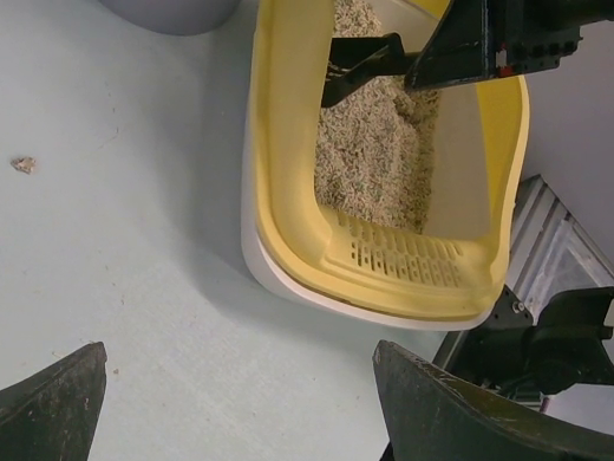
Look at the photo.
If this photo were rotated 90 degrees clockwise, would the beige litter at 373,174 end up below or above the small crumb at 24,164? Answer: Below.
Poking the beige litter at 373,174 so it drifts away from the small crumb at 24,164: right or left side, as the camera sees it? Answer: Left.
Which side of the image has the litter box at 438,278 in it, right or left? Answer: Right.
